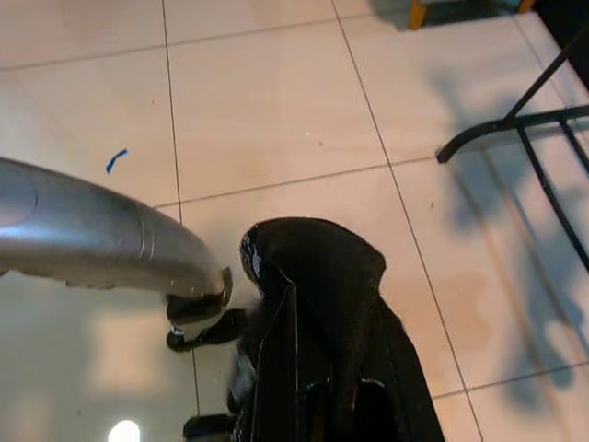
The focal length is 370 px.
From where this photo was taken, how far away is pixel (204, 280) (centimetres)?
Answer: 44.6 centimeters.
From where this photo was taken, how far away is pixel (256, 29) (centimetres)?
Answer: 98.9 centimeters.
From where this photo was taken, how far away is pixel (473, 424) (centimetres)?
Answer: 69.8 centimeters.
From where this photo was taken, how far away is pixel (304, 279) (centimetres)?
Answer: 8.6 centimeters.
From where this photo was taken, how far away is pixel (293, 294) (centimetres)?
Answer: 8.4 centimeters.
From where this photo was taken, how far away is pixel (349, 361) (centimetres)?
Answer: 6.7 centimeters.
What is the Euclidean distance between pixel (473, 424) and pixel (293, 294) (centimetres)?
Answer: 79.3 centimeters.
camera to pixel (550, 144) distance pls
Give it in centimetres.
Answer: 94.0 centimeters.
